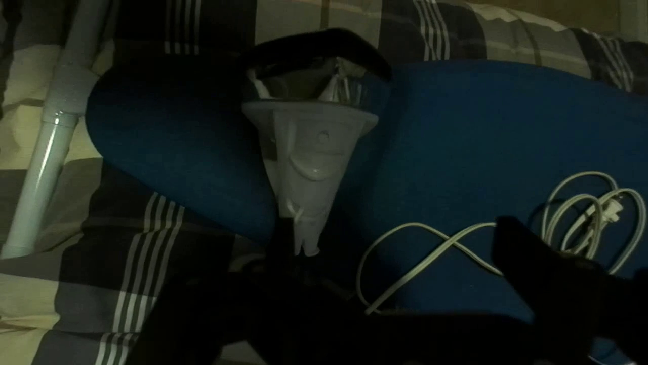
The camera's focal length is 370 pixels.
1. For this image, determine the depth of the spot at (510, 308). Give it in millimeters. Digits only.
432
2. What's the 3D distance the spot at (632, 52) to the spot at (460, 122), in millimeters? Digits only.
356
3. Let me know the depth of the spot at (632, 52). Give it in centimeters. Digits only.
56.6
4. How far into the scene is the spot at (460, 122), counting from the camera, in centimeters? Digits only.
43.9
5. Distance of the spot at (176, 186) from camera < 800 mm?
yes
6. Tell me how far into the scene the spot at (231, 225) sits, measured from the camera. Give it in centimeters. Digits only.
39.0
